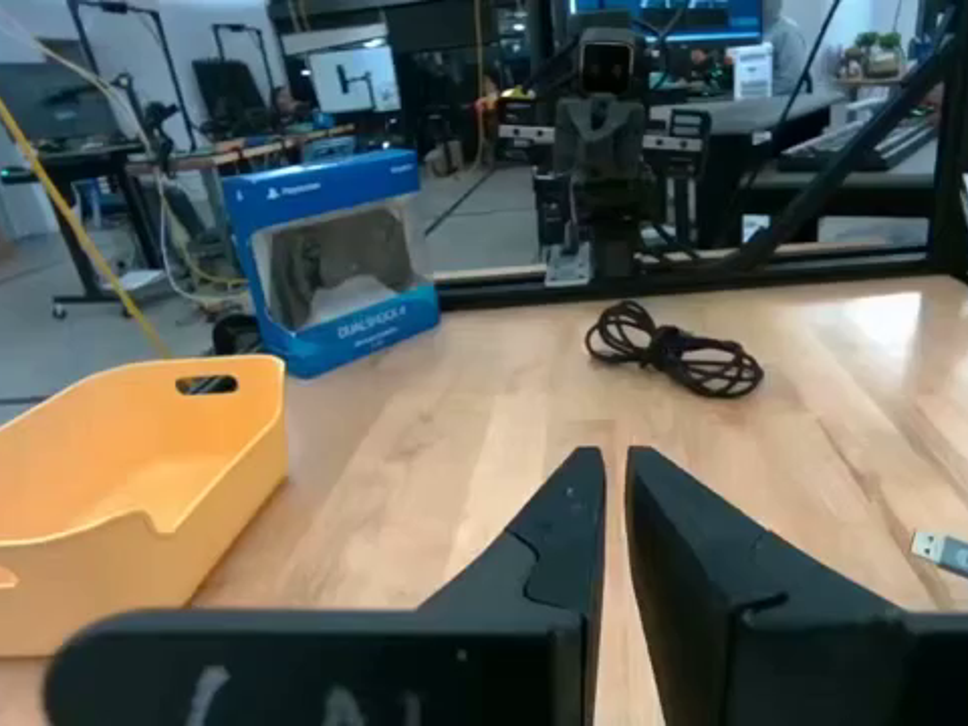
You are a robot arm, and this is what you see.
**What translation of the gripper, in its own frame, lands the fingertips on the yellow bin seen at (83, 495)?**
31.3 centimetres to the left, 16.4 centimetres down, 26.7 centimetres forward

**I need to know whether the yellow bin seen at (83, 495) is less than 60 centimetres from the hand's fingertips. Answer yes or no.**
Yes

